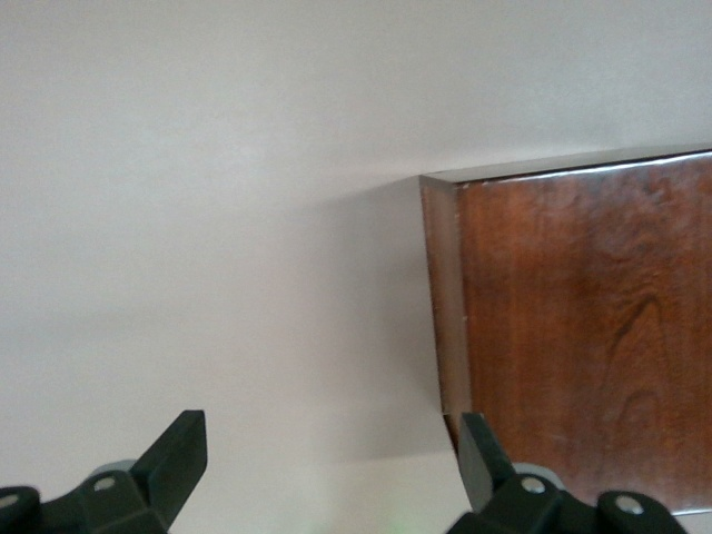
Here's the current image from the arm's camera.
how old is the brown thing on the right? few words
can't tell from the photo
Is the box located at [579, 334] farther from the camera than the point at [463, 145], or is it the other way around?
The farther one is the point at [463, 145].
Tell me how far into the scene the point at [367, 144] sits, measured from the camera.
That's 536 millimeters.
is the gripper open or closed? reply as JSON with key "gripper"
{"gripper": "open"}
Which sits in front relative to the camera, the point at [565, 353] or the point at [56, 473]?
Looks like the point at [565, 353].
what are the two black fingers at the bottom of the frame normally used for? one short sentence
They're gripper fingers, used to grasp and hold objects.
